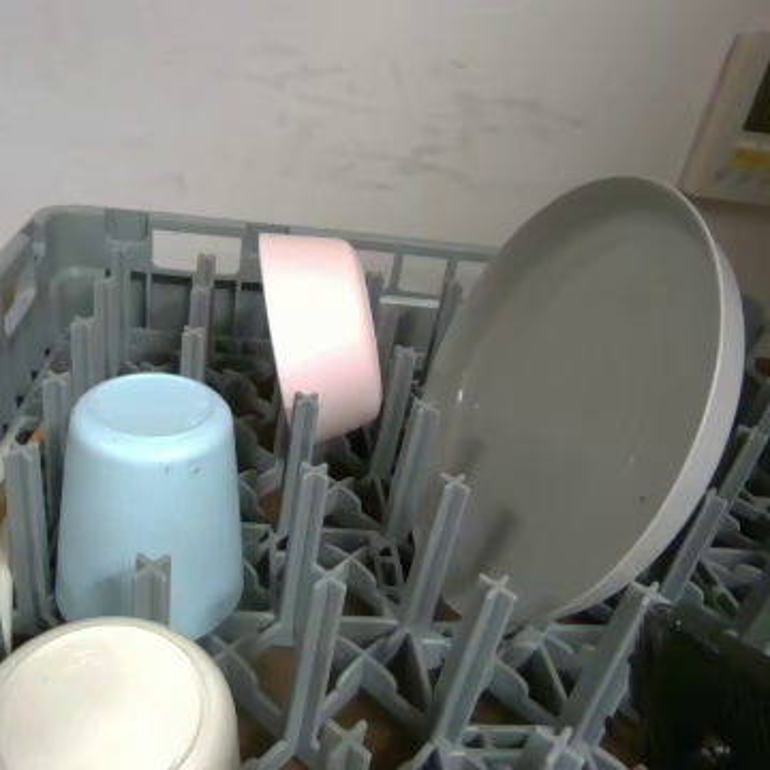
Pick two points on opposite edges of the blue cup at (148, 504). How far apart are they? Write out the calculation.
Physical size ≈ 6.2 cm
Edges: (62, 501), (237, 509)
Size in the image = √((237 − 62)² + (509 − 501)²) = 175 px
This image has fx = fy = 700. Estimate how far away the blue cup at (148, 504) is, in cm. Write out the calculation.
Distance = focal length × physical size ÷ size in the image = 700 × 6.2 ÷ 175 = 24.8 cm
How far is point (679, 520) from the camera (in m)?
0.203
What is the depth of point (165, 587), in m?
0.215
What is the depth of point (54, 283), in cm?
44.9
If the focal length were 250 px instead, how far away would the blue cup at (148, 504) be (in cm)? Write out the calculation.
Distance = focal length × physical size ÷ size in the image = 250 × 6.2 ÷ 175 = 8.9 cm
